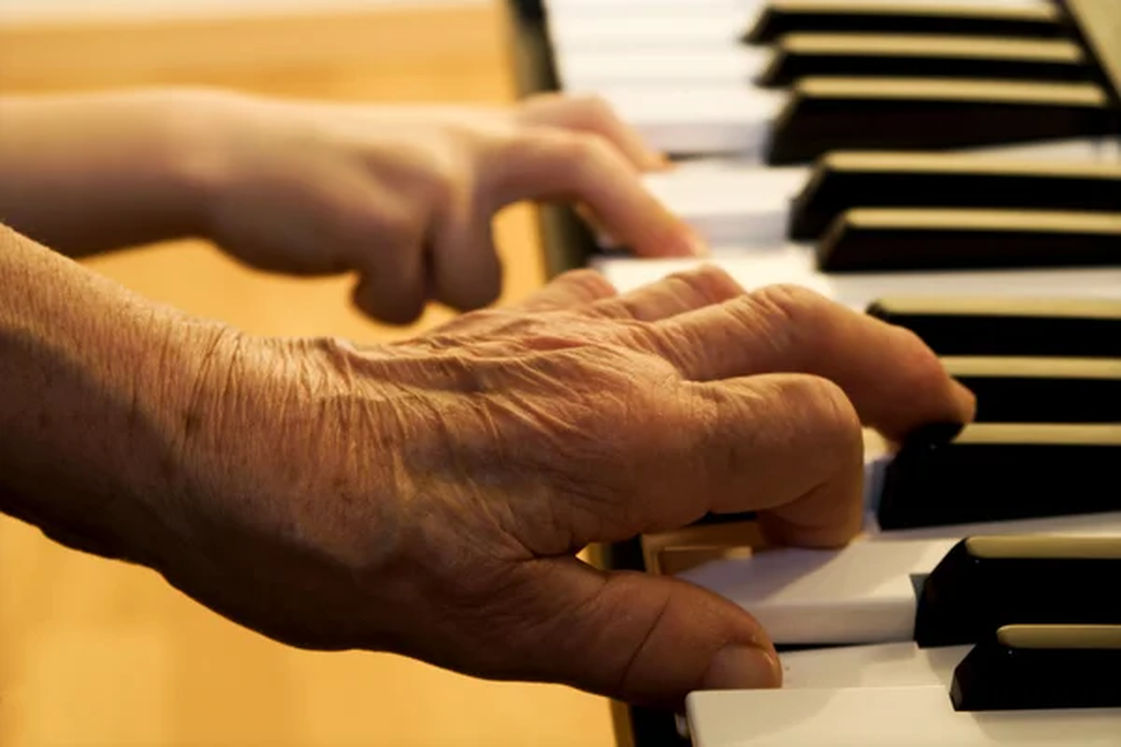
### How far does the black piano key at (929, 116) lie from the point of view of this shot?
About 46.8cm.

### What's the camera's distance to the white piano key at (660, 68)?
About 49.9cm.

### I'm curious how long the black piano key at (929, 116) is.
About 8.2cm.

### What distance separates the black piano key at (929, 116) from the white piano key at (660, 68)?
About 7.2cm.

